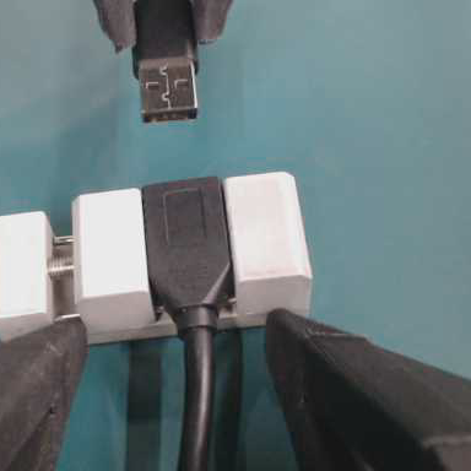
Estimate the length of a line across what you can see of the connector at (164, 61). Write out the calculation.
Physical span: about 1.1 cm
Opposite edges: (134, 61), (196, 61)
Span in the image = 196 - 134 = 62 px
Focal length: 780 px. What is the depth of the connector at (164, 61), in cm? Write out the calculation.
Depth = focal length * physical span / span in the image = 780 * 1.1 / 62 = 13.8 cm
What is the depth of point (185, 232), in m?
0.153
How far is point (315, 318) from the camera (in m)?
0.151
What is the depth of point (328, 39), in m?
0.180
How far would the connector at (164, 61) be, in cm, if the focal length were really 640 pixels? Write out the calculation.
Depth = focal length * physical span / span in the image = 640 * 1.1 / 62 = 11.4 cm
